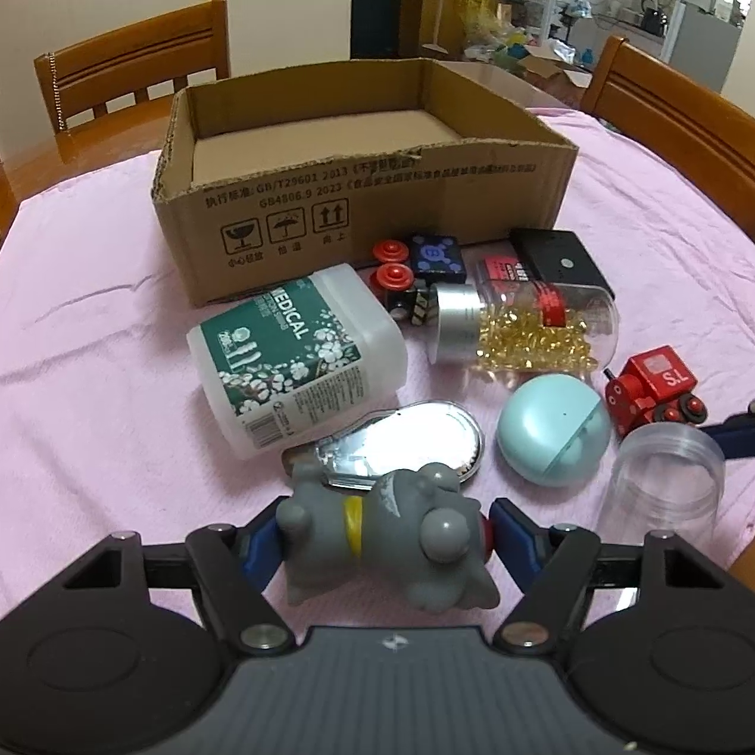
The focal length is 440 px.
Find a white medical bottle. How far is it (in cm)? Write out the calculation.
Position in the image: (298, 358)
Edge pixels: (208, 402), (393, 322)
Size in the image = sqrt((393 - 208)**2 + (402 - 322)**2) = 202 px
Physical size ~ 8.1 cm
Depth = focal length * physical size / size in the image = 440 * 8.1 / 202 = 17.6 cm
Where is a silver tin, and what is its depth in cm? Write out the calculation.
Position in the image: (399, 440)
Edge pixels: (282, 455), (483, 438)
Size in the image = sqrt((483 - 282)**2 + (455 - 438)**2) = 202 px
Physical size ~ 8.7 cm
Depth = focal length * physical size / size in the image = 440 * 8.7 / 202 = 19.0 cm
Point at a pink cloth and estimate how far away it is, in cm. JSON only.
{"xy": [72, 417], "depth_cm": 19.1}
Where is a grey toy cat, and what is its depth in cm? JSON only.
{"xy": [394, 535], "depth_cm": 12.6}
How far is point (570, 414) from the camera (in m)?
0.187
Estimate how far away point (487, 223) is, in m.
0.265
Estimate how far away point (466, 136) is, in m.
0.348
